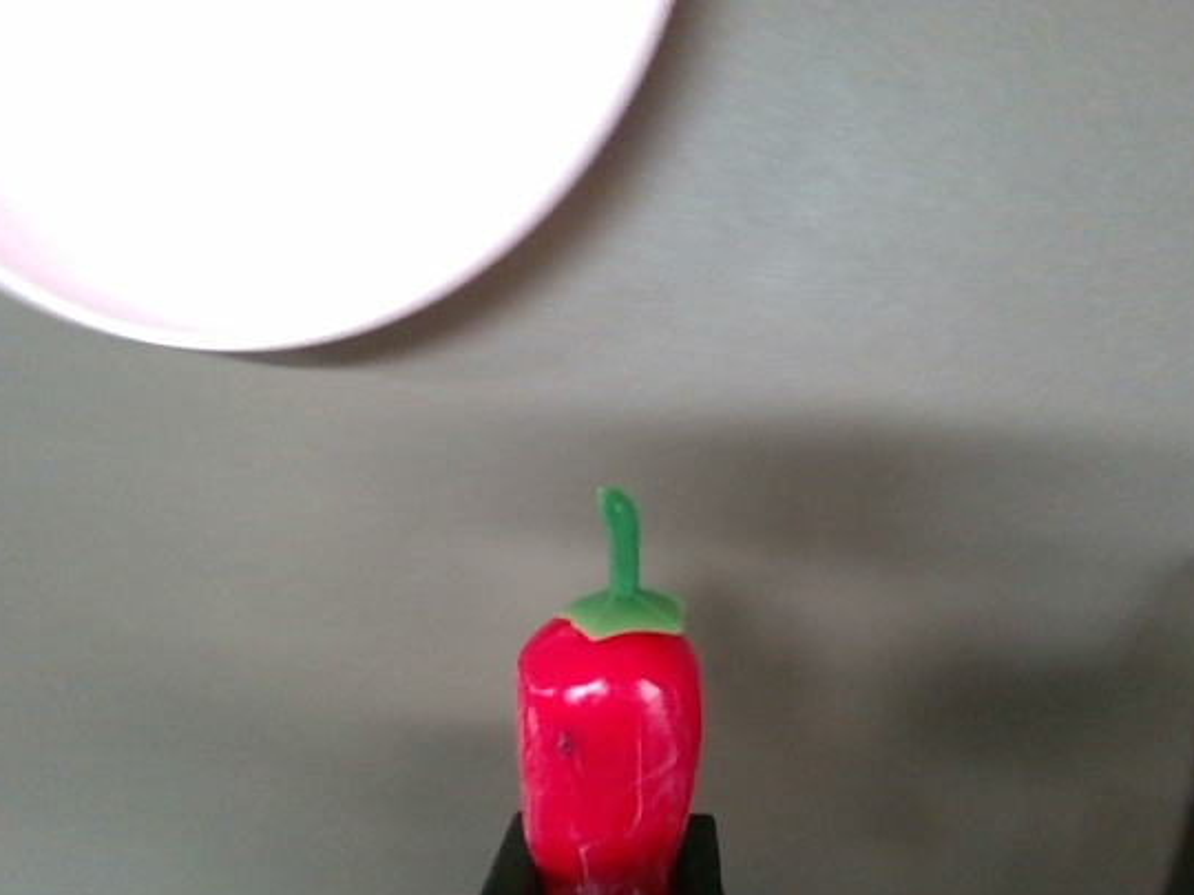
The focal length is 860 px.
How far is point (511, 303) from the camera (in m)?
0.192
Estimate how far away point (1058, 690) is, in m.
0.199
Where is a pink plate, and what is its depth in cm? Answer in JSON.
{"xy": [286, 155], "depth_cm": 18.5}
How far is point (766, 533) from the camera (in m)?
0.198
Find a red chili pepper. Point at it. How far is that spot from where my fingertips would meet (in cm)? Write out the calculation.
Where the fingertips would meet: pixel (612, 863), depth ≈ 16.4 cm
Red chili pepper: pixel (609, 763), depth ≈ 12.1 cm
Forward = object depth - fingertip depth = 12.1 - 16.4 = -4.3 cm
Right of the fingertips ≈ 0.2 cm
Down from the fingertips ≈ -3.1 cm
Total distance = √(forward² + right² + down²) = √((-4.3)² + 0.2² + (-3.1)²) = 5.3 cm
